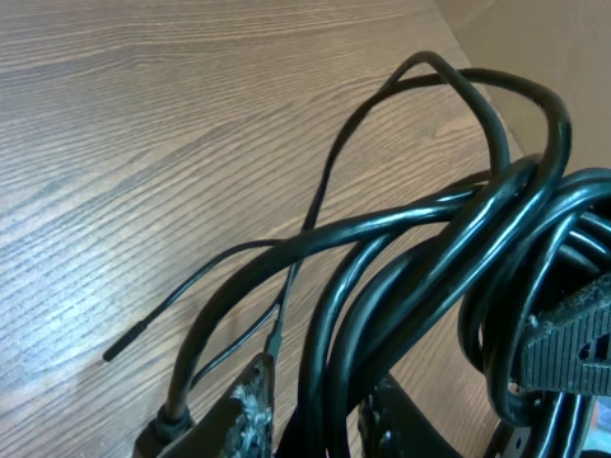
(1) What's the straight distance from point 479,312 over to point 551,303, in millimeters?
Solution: Approximately 18 millimeters.
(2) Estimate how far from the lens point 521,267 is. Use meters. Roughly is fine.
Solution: Estimated at 0.09 meters.
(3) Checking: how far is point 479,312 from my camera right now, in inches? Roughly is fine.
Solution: 4 inches from the camera.
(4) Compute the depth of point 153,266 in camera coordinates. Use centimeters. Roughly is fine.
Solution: Roughly 35 centimeters from the viewpoint.
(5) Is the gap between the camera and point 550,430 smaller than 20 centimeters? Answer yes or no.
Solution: yes
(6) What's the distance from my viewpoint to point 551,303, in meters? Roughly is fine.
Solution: 0.10 meters, roughly.
